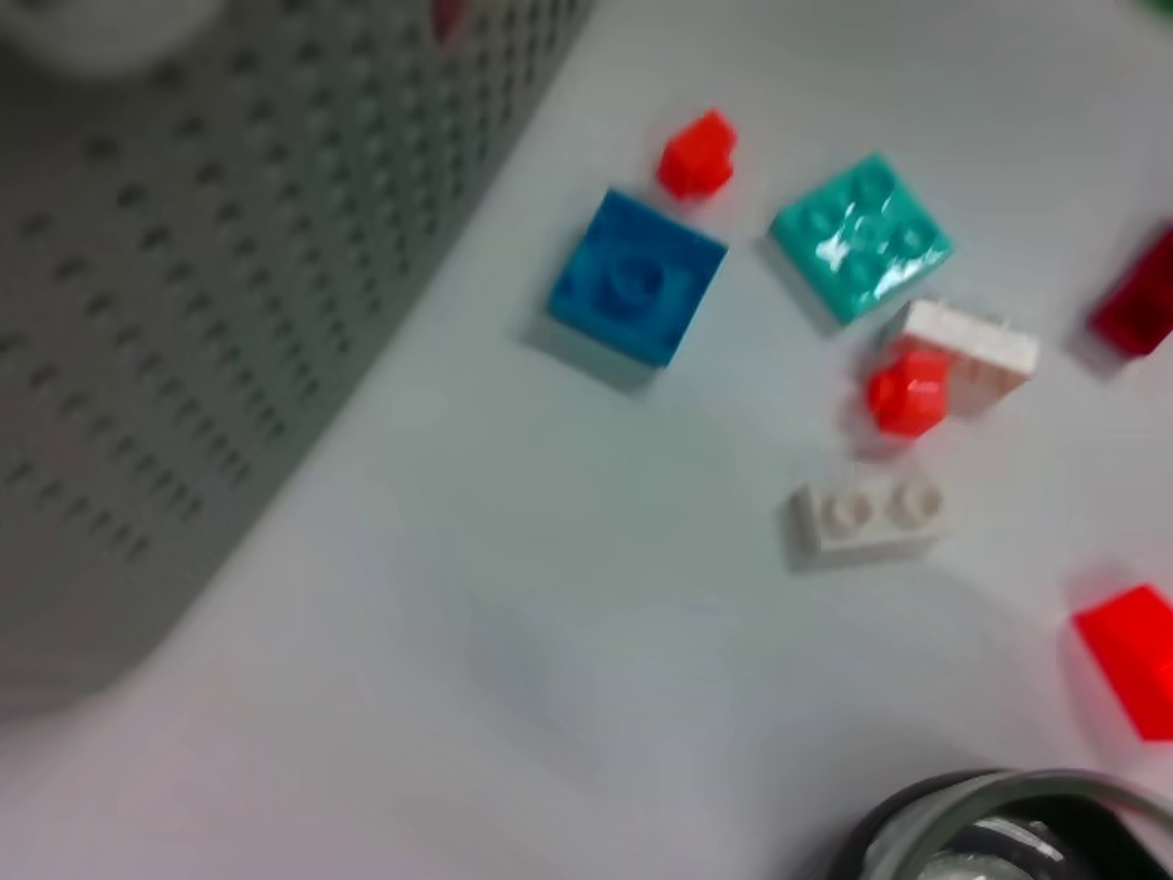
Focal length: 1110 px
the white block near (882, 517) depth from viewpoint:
9.8 in
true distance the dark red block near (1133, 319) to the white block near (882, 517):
3.2 in
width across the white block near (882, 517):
0.7 in
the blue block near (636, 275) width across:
1.2 in
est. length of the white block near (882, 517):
1.2 in
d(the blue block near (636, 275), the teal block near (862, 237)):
2.2 in
